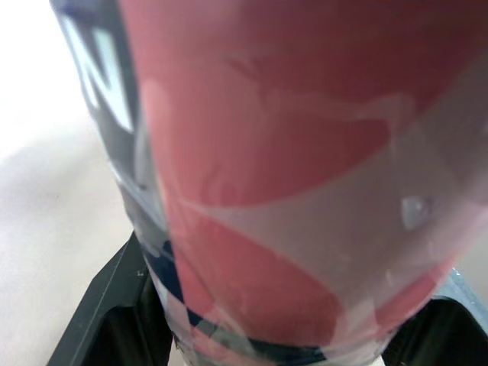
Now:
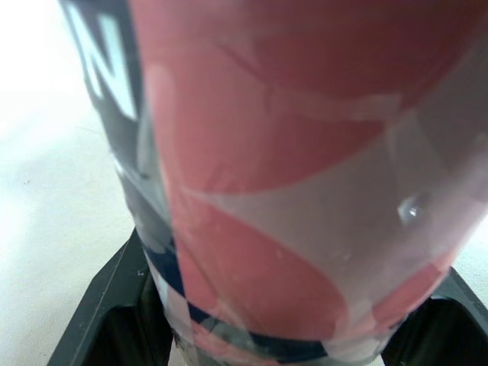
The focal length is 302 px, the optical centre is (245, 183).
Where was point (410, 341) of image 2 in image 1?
on the gripper
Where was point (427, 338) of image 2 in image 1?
on the gripper
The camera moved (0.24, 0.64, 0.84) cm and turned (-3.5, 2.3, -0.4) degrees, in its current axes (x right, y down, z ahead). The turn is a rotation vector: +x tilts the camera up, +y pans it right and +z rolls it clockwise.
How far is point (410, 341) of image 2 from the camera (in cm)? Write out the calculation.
In image 1: it moves with the camera, so can't triangulate
Depth ~ 6.7 cm
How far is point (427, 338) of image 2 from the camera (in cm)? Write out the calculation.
In image 1: it moves with the camera, so can't triangulate
Depth ~ 6.5 cm
